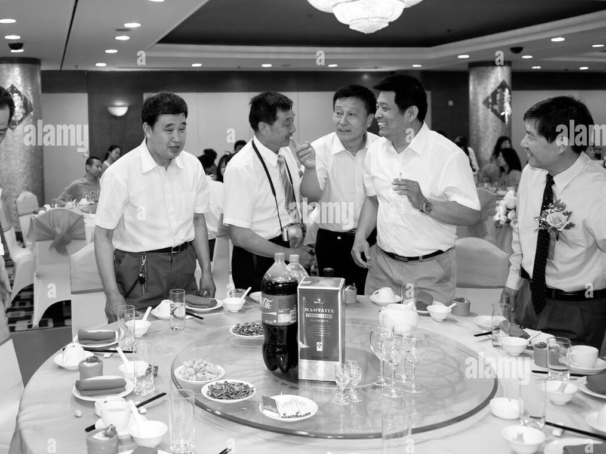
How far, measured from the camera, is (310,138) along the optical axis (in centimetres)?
1471

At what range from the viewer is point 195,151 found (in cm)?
1413

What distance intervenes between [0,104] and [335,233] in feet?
6.68

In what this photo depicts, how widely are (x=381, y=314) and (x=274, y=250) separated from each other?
1.27 m

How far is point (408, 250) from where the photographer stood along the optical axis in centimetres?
325

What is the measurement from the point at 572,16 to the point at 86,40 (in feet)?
22.8

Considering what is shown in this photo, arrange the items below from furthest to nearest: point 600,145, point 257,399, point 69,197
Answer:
point 600,145, point 69,197, point 257,399

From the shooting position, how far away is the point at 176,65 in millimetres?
12991

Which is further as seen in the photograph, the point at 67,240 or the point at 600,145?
the point at 600,145

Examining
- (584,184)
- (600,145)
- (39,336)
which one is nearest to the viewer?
(584,184)

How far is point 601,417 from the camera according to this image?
1613 millimetres

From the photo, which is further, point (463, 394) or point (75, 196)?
point (75, 196)

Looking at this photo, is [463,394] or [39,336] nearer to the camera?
[463,394]

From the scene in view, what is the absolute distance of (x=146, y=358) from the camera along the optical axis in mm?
1932

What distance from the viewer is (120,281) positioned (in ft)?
10.8

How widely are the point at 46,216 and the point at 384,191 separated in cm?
332

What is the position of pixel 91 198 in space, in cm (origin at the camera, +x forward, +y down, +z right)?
(803, -35, -260)

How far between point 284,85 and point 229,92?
125 centimetres

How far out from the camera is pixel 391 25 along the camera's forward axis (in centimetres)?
1035

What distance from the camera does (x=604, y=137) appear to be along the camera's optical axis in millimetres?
16067

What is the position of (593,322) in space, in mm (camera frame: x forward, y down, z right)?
(2592, 390, 1186)

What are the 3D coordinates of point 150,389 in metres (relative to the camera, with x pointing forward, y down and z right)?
(1.92, 0.48, -0.45)

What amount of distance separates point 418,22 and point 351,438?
9.51 m
